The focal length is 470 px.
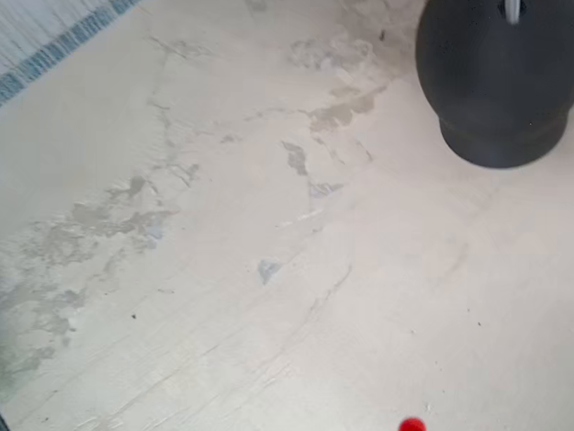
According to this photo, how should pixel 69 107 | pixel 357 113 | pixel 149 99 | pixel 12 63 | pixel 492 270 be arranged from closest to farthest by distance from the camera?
1. pixel 492 270
2. pixel 357 113
3. pixel 149 99
4. pixel 69 107
5. pixel 12 63

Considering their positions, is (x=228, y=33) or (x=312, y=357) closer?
(x=312, y=357)

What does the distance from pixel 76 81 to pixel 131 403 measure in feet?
1.112

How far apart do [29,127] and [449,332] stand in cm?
45.1

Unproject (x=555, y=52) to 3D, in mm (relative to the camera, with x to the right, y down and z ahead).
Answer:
(157, -90, 249)

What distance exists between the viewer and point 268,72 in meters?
0.464

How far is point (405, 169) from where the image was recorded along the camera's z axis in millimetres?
356

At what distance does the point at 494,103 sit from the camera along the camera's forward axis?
0.269m

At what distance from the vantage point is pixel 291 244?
0.359m

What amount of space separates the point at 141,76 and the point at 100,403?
0.299 m

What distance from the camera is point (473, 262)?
0.298 metres

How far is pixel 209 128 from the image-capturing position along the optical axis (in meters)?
0.454

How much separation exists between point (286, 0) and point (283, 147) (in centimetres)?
18.7

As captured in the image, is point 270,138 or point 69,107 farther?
point 69,107

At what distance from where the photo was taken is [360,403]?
283 mm

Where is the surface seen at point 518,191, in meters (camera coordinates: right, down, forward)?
(0.166, -0.016, 0.310)

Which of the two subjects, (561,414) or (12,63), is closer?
(561,414)

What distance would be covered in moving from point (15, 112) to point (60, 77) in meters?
0.052

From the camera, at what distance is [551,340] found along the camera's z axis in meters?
0.255

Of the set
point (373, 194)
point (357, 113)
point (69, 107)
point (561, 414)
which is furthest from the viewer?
point (69, 107)

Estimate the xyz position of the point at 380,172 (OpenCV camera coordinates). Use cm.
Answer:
(7.4, -3.1, 36.2)

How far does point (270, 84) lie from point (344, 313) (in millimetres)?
227

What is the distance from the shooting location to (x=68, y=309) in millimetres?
403
